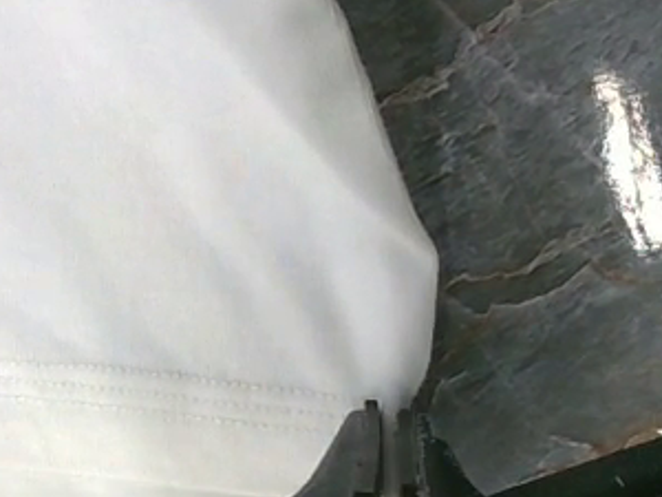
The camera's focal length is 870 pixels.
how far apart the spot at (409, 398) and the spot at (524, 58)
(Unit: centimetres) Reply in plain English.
A string stretched from the spot at (409, 398) to the spot at (524, 58) would measure 6.0 centimetres.
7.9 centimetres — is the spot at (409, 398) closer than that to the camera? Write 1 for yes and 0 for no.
0
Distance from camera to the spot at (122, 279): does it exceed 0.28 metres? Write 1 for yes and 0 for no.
0
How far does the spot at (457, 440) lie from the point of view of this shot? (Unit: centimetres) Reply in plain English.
The z-distance from the camera to the spot at (457, 440) is 15.0 centimetres.
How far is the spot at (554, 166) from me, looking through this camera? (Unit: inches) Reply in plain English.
Measured from the camera, the spot at (554, 166) is 5.5 inches away.
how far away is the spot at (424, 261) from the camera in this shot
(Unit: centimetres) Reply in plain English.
The spot at (424, 261) is at a depth of 14.2 centimetres.
